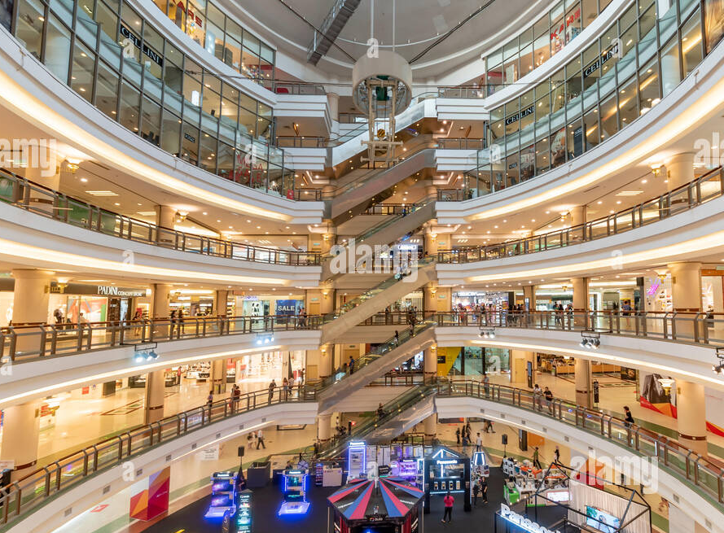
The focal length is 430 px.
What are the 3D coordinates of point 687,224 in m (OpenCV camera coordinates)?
(7.94, -0.99, 10.38)

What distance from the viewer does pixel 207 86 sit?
68.5ft

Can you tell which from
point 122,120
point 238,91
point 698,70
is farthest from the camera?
point 238,91

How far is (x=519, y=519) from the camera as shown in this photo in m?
12.4

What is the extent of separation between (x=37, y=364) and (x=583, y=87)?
2138 cm

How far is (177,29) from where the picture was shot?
19.4 metres

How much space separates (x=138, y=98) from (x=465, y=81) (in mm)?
19080

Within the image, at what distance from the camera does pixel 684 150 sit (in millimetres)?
12970

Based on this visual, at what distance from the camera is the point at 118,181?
1587 cm

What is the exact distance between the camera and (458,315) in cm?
2161

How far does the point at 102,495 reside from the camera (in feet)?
37.8

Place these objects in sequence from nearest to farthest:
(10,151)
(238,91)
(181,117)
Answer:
1. (10,151)
2. (181,117)
3. (238,91)

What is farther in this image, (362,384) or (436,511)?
(362,384)

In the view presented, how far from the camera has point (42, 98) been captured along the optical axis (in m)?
10.7

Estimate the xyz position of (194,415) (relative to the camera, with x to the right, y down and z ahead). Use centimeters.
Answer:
(-610, 549, 1553)

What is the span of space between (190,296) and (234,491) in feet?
58.5

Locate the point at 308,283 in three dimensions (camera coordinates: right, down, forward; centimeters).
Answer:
(-269, 96, 2191)

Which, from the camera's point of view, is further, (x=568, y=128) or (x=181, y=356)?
(x=568, y=128)

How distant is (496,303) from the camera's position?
31.5 m

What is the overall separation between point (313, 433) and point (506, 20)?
25.6m

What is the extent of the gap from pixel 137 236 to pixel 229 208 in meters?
5.96

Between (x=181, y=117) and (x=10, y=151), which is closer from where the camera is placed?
(x=10, y=151)

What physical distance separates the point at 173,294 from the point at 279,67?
52.8 ft
